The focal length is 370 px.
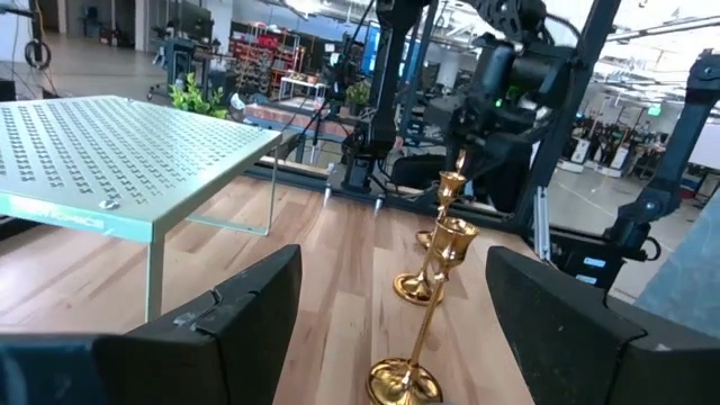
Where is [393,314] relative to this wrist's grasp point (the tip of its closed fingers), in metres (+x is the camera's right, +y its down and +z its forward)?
(0.025, 0.106, 0.310)

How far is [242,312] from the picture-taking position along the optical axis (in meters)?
0.067

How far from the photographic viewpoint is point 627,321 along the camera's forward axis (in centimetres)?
6.3

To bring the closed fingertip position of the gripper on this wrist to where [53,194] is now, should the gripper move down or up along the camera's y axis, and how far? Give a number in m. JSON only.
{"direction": "up", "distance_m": 0.026}

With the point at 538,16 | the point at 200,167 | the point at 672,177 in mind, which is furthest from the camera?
the point at 672,177

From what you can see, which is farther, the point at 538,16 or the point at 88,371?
the point at 538,16

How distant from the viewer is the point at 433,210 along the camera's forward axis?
774 mm

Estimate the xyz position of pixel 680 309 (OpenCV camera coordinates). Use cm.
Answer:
(200.3, 65.4, 227.3)

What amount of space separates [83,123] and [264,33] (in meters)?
3.955

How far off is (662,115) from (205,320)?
439.8 cm

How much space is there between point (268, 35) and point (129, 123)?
3910 mm

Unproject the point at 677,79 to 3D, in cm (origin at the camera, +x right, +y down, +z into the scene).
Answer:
(288.8, -116.1, 330.2)

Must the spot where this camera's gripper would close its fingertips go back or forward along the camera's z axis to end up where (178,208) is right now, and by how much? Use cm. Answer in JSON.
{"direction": "forward", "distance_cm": 11.3}

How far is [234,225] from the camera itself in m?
0.541

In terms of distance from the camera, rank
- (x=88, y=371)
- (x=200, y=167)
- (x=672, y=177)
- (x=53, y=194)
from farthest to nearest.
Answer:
(x=672, y=177) → (x=200, y=167) → (x=53, y=194) → (x=88, y=371)

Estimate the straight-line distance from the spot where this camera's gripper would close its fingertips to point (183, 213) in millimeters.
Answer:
176

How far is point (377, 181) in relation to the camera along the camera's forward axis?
2.553 feet

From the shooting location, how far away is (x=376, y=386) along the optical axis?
31.0cm

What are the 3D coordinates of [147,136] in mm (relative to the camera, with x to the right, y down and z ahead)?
(-203, -66, 342)

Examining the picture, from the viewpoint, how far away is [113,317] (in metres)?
0.322

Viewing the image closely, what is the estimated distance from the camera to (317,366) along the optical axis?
12.72 inches

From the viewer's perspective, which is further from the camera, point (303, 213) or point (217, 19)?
point (217, 19)

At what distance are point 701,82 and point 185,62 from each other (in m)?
4.281

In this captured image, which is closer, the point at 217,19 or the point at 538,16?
the point at 538,16

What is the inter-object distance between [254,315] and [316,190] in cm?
70.1

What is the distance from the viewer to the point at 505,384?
35.1cm

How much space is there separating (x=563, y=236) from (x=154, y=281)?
0.801 m
